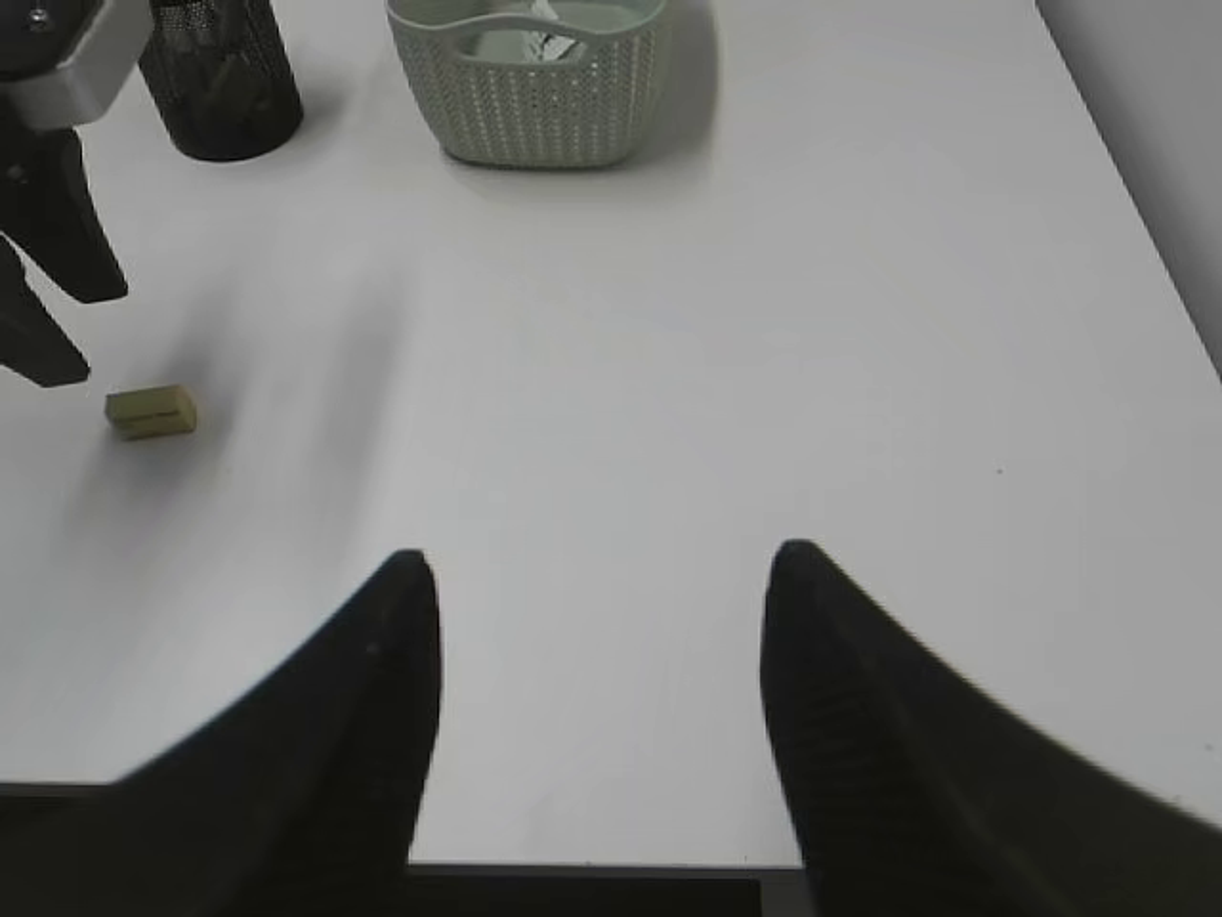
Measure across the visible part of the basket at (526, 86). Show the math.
Actual size ~ 13.4 cm
Edges: (409, 85), (663, 85)
Apparent size = 663 - 409 = 254 px
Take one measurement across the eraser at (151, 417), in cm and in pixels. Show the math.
Actual size ~ 2.2 cm
Edges: (148, 389), (154, 436)
Apparent size = sqrt((154 - 148)**2 + (436 - 389)**2) = 47 px
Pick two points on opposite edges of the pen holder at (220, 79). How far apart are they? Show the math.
Actual size ~ 7.5 cm
Edges: (152, 95), (285, 53)
Apparent size = sqrt((285 - 152)**2 + (95 - 53)**2) = 139 px
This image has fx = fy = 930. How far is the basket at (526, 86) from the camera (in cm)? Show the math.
Distance = focal length * actual size / apparent size = 930 * 13.4 / 254 = 49.1 cm
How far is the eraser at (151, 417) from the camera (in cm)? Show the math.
Distance = focal length * actual size / apparent size = 930 * 2.2 / 47 = 43.5 cm
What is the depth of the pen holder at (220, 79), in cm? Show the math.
Distance = focal length * actual size / apparent size = 930 * 7.5 / 139 = 50.2 cm
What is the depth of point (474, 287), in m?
0.471
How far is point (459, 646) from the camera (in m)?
0.354
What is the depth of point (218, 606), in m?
0.367
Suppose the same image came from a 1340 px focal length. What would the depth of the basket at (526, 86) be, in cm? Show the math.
Distance = focal length * actual size / apparent size = 1340 * 13.4 / 254 = 70.7 cm
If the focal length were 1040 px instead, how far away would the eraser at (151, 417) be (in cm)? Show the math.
Distance = focal length * actual size / apparent size = 1040 * 2.2 / 47 = 48.7 cm
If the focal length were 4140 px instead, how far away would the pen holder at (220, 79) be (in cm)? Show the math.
Distance = focal length * actual size / apparent size = 4140 * 7.5 / 139 = 223.4 cm
